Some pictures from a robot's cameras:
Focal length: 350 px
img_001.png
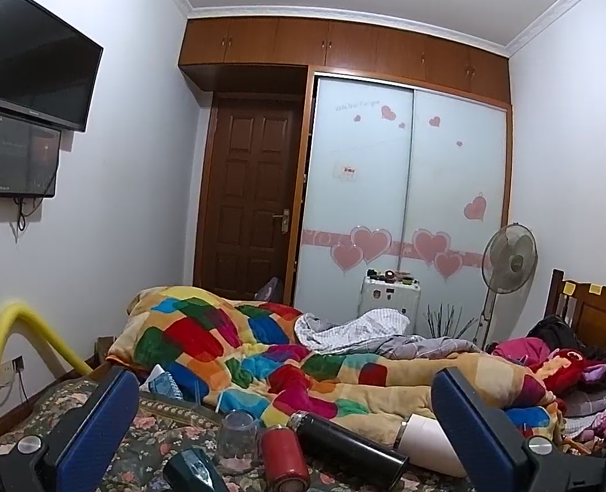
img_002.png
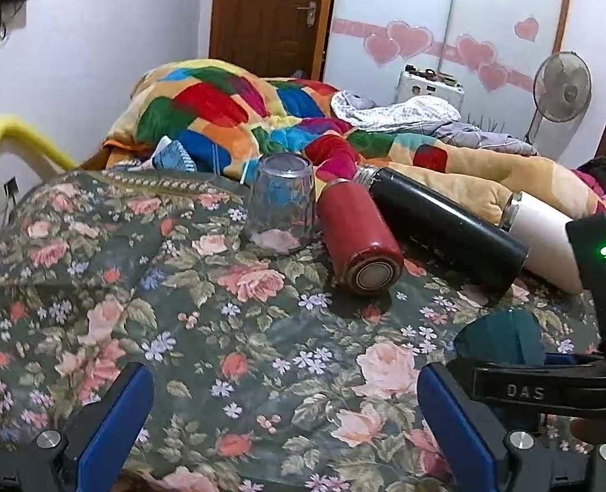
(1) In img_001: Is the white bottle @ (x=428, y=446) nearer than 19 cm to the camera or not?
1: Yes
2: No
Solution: 2
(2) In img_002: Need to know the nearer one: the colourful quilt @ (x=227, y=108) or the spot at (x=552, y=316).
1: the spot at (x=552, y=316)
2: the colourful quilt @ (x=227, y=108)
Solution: 1
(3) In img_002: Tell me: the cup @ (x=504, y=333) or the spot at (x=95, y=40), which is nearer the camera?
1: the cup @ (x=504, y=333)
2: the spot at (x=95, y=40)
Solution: 1
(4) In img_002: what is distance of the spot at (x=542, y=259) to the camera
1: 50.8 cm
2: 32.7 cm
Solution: 2
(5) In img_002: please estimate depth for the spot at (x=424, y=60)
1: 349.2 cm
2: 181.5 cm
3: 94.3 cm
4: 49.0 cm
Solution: 2
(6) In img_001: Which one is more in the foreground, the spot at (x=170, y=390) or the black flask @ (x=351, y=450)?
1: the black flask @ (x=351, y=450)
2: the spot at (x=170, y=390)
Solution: 1
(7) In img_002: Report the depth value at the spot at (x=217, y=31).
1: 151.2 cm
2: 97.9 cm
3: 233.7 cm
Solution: 3
